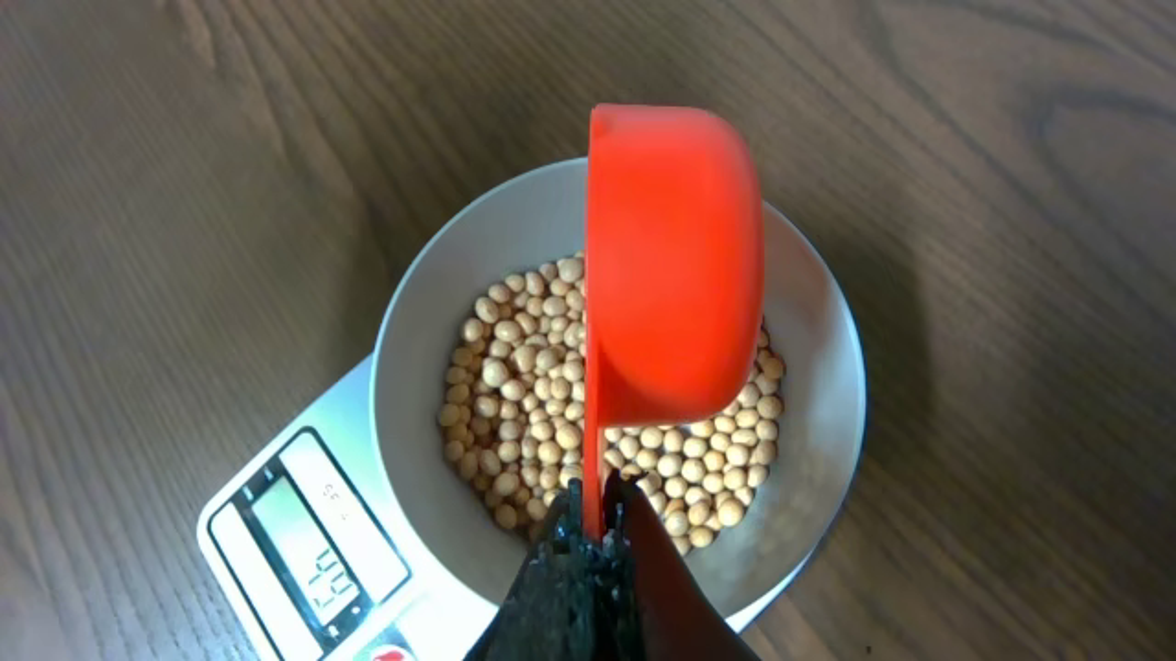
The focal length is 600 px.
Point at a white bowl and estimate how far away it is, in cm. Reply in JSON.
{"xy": [517, 230], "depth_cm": 17.5}
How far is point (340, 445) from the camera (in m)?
0.213
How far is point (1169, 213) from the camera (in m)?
0.223
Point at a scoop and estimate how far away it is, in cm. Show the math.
Position in the image: (675, 208)
Edge pixels: (586, 322), (757, 323)
Apparent size = √((757 − 586)² + (323 − 322)²) = 171 px
True size ≈ 2.8 cm
Distance = focal length × true size / apparent size = 600 × 2.8 / 171 = 9.8 cm
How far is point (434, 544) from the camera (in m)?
0.142
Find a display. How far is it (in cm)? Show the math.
Position in the image: (327, 588)
Edge pixels: (266, 488), (341, 608)
Apparent size = √((341 − 266)² + (608 − 488)²) = 142 px
True size ≈ 5.1 cm
Distance = focal length × true size / apparent size = 600 × 5.1 / 142 = 21.5 cm
